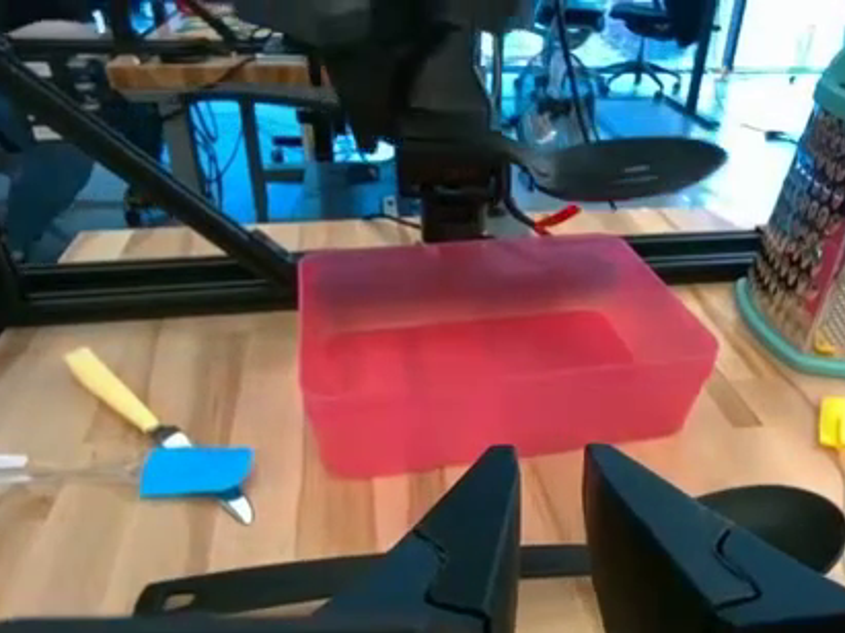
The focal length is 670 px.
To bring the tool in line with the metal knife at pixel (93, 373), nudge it left.
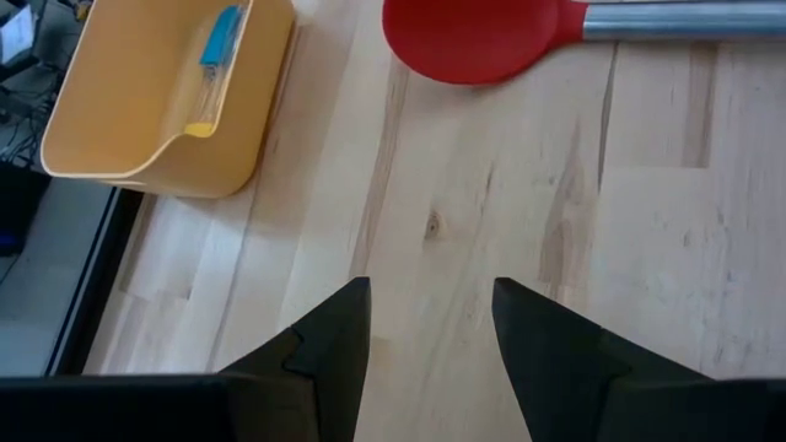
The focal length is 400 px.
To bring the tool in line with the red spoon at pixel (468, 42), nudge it right.
